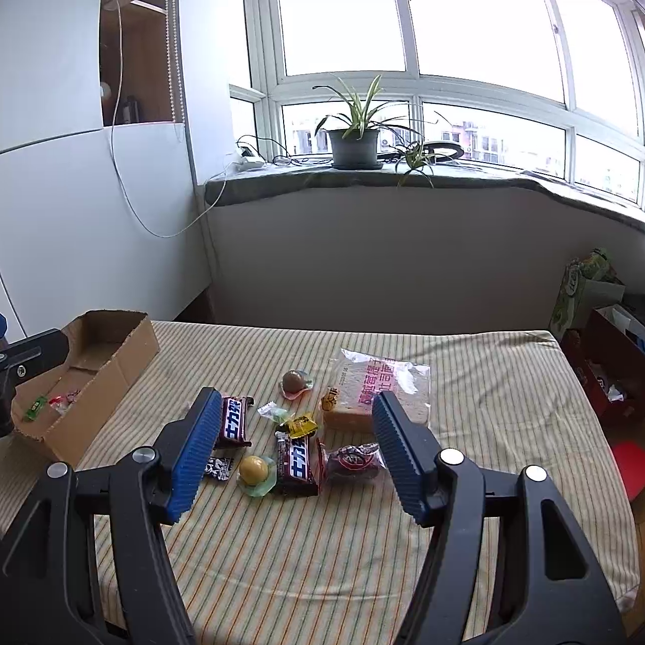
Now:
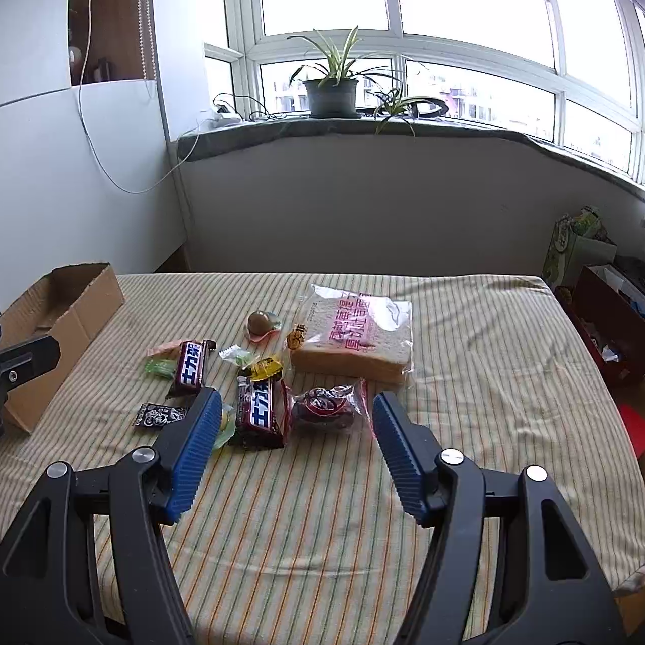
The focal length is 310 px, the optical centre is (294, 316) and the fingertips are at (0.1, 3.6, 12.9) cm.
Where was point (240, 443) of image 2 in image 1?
[279, 491]
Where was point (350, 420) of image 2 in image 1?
[375, 472]
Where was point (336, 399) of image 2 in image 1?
[365, 456]
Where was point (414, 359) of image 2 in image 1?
[431, 417]
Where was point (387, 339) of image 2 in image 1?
[408, 401]
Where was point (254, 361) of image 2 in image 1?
[290, 418]
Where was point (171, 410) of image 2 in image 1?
[216, 461]
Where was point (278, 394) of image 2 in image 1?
[313, 449]
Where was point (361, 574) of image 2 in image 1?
[382, 598]
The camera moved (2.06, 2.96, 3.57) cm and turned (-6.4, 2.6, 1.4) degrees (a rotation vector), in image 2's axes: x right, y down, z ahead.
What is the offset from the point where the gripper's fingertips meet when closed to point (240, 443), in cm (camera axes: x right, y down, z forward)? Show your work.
Match in image 1: (279, 491)
Lens distortion: too large to triangulate
Estimated depth ≈ 22.1 cm
Right of the camera ≈ -4.2 cm
Down from the camera ≈ 9.8 cm
Offset = (right, down, depth) - fingertips = (-4.2, 9.8, 22.1) - (0.1, 3.6, 12.9) = (-4.3, 6.2, 9.2) cm
Between the fingers? no
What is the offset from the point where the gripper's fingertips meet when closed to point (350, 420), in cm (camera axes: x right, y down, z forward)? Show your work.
Match in image 1: (375, 472)
Lens distortion: too large to triangulate
Estimated depth ≈ 21.5 cm
Right of the camera ≈ 4.1 cm
Down from the camera ≈ 7.6 cm
Offset = (right, down, depth) - fingertips = (4.1, 7.6, 21.5) - (0.1, 3.6, 12.9) = (4.0, 4.0, 8.6) cm
Between the fingers? no
